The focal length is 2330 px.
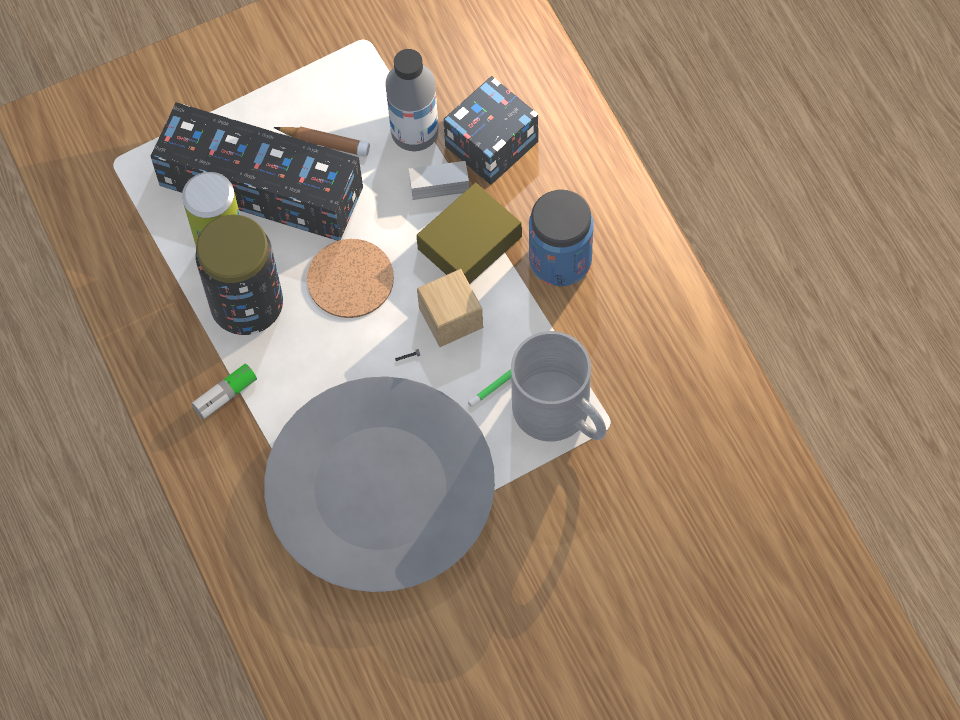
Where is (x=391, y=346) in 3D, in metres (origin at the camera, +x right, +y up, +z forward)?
(-0.093, 0.014, 2.441)

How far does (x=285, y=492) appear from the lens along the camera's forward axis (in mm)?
2360

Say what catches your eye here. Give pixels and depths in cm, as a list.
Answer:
- battery (224, 391): 240.2 cm
- block (450, 308): 240.1 cm

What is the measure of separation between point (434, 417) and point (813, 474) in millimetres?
392

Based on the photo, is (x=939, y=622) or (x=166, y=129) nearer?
(x=166, y=129)

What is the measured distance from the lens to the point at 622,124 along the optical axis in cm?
349.3

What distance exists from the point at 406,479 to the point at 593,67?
1316mm

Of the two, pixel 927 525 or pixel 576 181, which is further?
pixel 927 525

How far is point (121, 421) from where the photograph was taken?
3.311m

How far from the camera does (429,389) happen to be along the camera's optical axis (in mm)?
2397

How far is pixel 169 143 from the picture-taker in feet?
8.106

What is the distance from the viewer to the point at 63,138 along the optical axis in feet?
8.383

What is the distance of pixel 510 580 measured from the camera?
233.1 cm

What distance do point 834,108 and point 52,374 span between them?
1.225m

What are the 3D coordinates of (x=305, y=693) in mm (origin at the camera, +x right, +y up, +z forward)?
(-172, -328, 2288)

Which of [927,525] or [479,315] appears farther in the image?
[927,525]

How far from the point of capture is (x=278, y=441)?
2.377 meters

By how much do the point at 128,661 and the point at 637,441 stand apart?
1.056 meters
